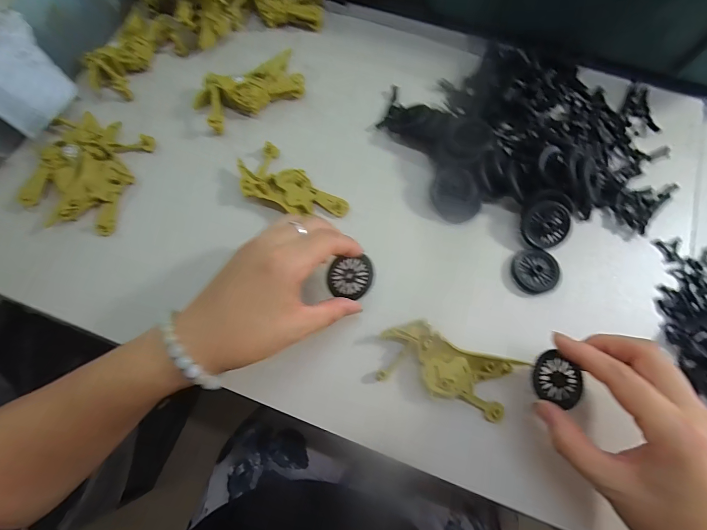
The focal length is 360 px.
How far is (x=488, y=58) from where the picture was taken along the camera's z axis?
34.0cm

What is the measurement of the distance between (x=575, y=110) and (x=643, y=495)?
0.297 meters

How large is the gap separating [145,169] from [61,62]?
0.120 metres

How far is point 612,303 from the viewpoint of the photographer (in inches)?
11.32

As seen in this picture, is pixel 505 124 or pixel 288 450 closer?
pixel 505 124

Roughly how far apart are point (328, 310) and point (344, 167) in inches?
5.77

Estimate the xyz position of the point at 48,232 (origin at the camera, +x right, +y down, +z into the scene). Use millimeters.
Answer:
(-261, -28, 306)

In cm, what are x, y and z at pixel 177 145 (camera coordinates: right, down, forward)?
(-16.3, -11.1, 33.2)

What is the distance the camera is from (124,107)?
34.3 centimetres

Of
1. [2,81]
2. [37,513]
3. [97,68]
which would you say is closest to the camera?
[37,513]

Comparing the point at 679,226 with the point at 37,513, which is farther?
the point at 679,226

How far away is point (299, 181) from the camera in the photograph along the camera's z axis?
1.005 ft

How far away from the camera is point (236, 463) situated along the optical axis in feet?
1.372

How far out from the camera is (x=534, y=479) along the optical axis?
0.816ft

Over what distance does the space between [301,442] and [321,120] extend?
35.6cm

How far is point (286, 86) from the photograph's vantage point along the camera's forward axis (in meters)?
0.329

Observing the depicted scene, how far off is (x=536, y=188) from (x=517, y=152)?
0.045 metres

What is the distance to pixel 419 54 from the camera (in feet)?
1.183

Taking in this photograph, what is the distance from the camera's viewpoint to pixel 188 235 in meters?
0.310

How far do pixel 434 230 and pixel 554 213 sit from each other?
0.097 meters

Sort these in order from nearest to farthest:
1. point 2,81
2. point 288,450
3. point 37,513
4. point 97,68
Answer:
point 37,513, point 2,81, point 97,68, point 288,450

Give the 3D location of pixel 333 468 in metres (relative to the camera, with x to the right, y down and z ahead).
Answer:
(-0.023, 0.233, 0.410)

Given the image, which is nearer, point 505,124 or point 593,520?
point 593,520
